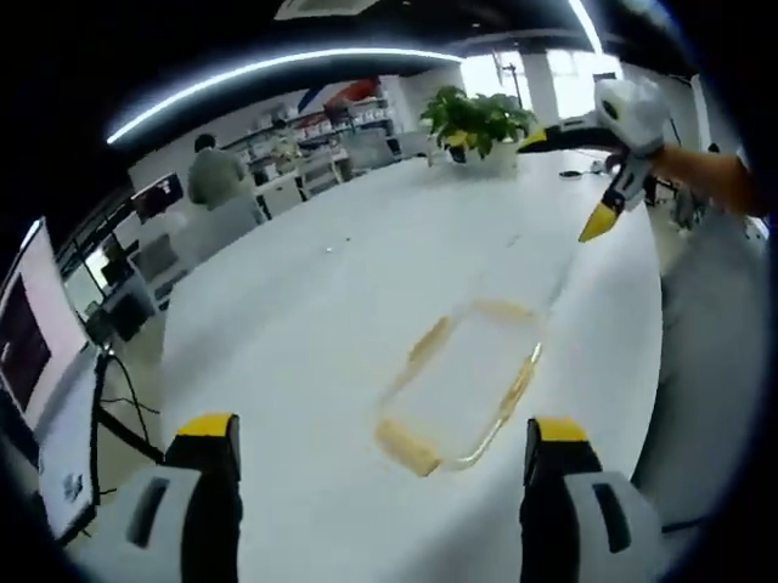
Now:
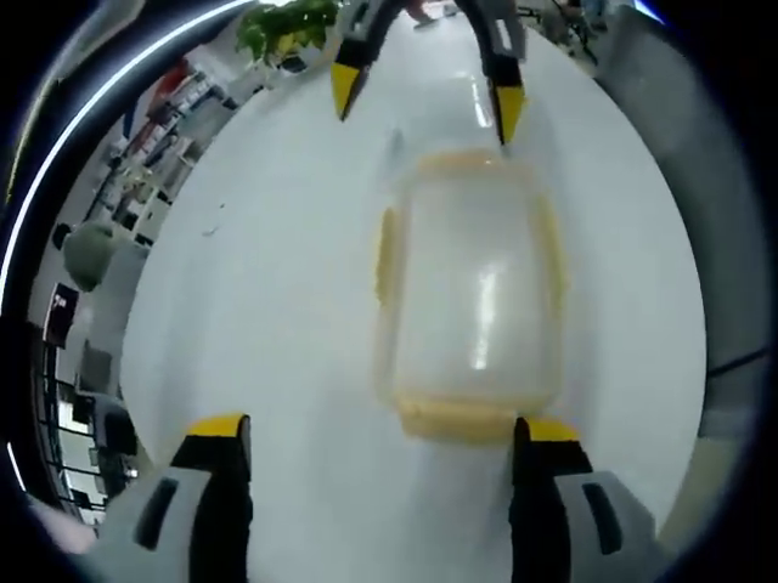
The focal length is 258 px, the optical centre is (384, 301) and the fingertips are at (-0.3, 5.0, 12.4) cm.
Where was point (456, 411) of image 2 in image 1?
[408, 436]
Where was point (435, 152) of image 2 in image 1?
[497, 297]
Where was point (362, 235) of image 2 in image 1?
[423, 321]
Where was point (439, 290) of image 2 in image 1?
[443, 376]
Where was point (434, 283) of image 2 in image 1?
[443, 371]
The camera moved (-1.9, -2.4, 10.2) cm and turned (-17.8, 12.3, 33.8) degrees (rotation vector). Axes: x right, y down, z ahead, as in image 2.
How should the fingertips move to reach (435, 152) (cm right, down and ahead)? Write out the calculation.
In image 1: (497, 297)
Lens distortion: large, but it mostly cancels out here
With the camera's turn undone = (497, 297) rotated by (17.8, -12.3, -33.8) degrees = (400, 171)
Disparity in x = 400 - 435 = -35 px
Pixels from centre = 400 - 384 = 16 px
Depth = (focal length * move right - pixels from centre * move ahead) / disparity = (258 * (-1.9) - 16 * 10.2) / (-35) = (-490.2 - 163.2) / (-35) = -653.4 / (-35) = 18.7 cm
Right of the camera ≈ 4.3 cm
Down from the camera ≈ -12.5 cm
Offset = (right, down, depth) - fingertips = (4.3, -12.5, 18.7) - (-0.3, 5.0, 12.4) = (4.6, -17.5, 6.3) cm
Between the fingers? no
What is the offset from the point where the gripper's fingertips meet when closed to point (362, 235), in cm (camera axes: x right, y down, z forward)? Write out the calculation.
In image 1: (423, 321)
Lens distortion: too large to triangulate
Depth ≈ 19.6 cm
Right of the camera ≈ -1.7 cm
Down from the camera ≈ -5.2 cm
Offset = (right, down, depth) - fingertips = (-1.7, -5.2, 19.6) - (-0.3, 5.0, 12.4) = (-1.4, -10.2, 7.2) cm
Between the fingers? no
